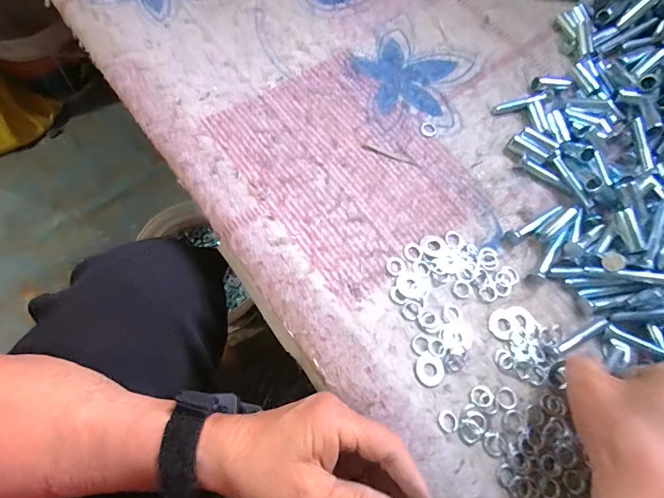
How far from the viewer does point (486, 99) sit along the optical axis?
0.384m

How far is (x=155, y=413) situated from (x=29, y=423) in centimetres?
7.6

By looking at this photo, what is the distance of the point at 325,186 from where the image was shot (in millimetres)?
323

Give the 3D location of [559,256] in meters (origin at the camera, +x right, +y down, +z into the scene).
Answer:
(0.181, 0.005, 0.333)

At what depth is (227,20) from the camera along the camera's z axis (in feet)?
1.218

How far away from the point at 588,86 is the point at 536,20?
0.307ft

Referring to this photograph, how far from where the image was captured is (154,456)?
209mm

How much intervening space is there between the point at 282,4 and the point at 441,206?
0.261 meters

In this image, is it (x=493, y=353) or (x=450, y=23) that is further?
(x=450, y=23)

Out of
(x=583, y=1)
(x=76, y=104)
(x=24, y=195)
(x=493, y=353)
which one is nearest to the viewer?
(x=493, y=353)

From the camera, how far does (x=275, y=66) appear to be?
36.3 cm

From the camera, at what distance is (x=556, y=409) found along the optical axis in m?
0.293

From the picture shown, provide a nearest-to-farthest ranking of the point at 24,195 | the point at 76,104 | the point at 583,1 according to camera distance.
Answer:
the point at 583,1 → the point at 24,195 → the point at 76,104

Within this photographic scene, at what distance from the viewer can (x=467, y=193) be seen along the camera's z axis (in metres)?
0.348

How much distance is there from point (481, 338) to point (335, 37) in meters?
0.306

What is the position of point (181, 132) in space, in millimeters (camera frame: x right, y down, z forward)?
(-126, -97, 311)

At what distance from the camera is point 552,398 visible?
0.969ft

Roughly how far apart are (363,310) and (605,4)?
406 mm

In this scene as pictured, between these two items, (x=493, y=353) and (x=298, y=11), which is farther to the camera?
(x=298, y=11)

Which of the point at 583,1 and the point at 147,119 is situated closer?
the point at 147,119

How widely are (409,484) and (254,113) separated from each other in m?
0.301

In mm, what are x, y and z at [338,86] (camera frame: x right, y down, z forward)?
(4, -154, 368)

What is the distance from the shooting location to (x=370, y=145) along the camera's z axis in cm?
34.8
